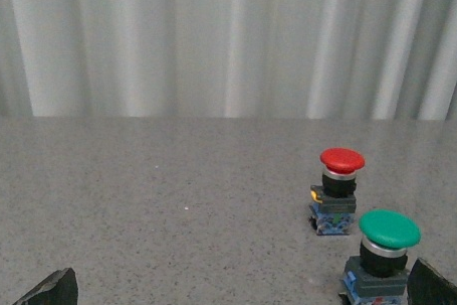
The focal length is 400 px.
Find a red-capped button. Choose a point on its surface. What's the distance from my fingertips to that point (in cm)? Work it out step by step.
Where the fingertips would meet: at (239, 266), depth ≈ 10.2 cm
Red-capped button: at (343, 161), depth ≈ 35.1 cm
Forward = object depth - fingertip depth = 35.1 - 10.2 = 24.9 cm
Right of the fingertips ≈ 11.6 cm
Down from the fingertips ≈ -4.6 cm
Total distance = sqrt(forward^2 + right^2 + down^2) = sqrt(24.9^2 + 11.6^2 + (-4.6)^2) = 27.9 cm
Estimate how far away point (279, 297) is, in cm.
31.0
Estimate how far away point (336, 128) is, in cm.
64.5
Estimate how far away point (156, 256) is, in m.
0.352
